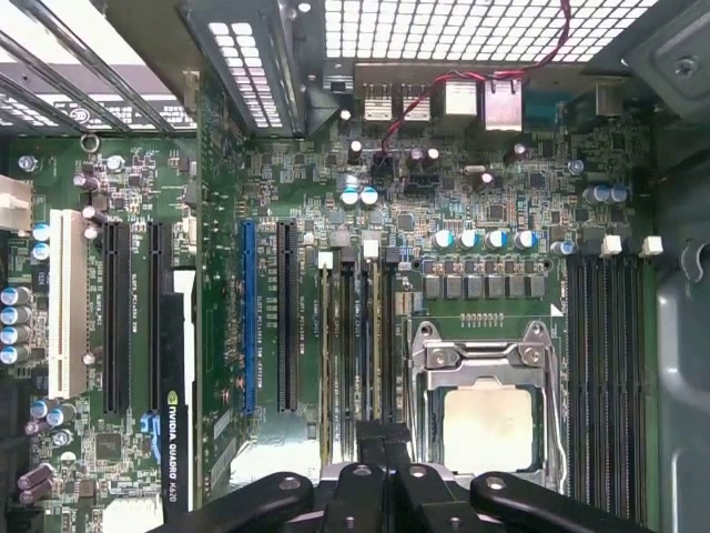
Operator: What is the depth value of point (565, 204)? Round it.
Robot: 0.22 m
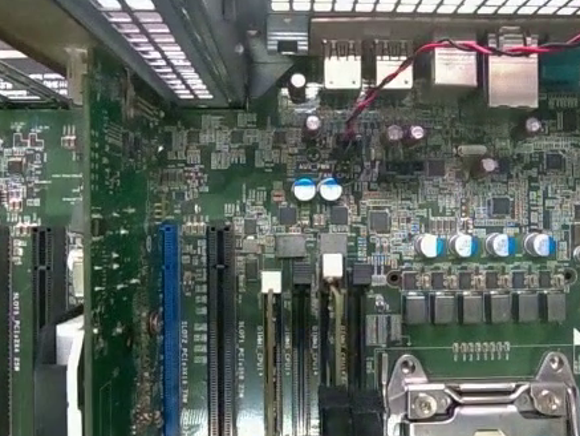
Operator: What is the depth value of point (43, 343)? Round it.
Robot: 0.13 m
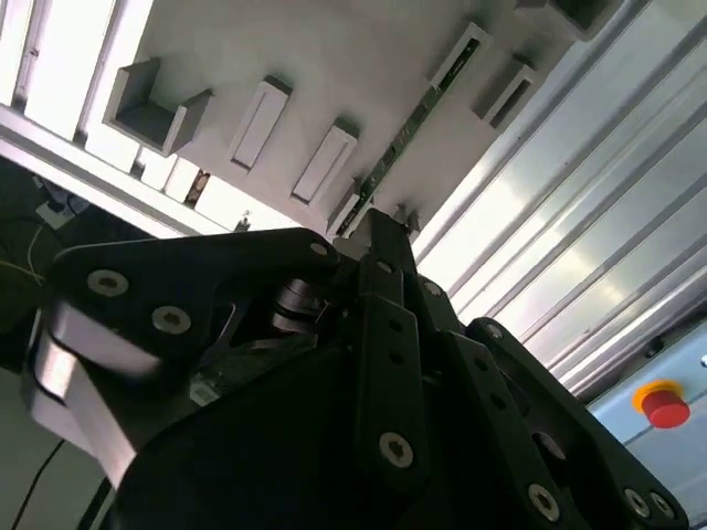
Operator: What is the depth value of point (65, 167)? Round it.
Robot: 0.30 m
